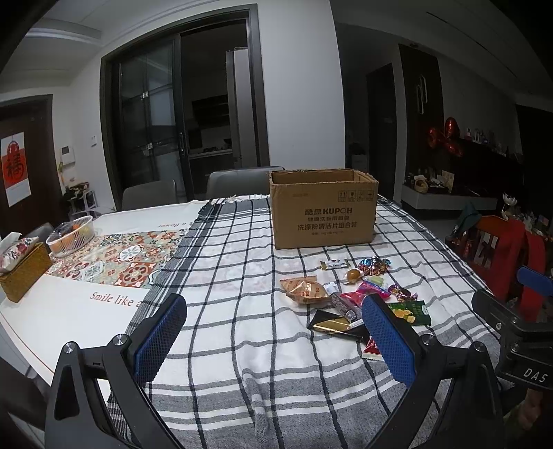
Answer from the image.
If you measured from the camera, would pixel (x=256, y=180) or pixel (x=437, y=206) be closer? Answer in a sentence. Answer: That would be pixel (x=256, y=180).
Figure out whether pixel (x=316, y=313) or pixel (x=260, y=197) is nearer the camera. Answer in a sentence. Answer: It's pixel (x=316, y=313).
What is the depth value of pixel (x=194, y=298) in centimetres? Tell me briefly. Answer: Maybe 35.1 centimetres.
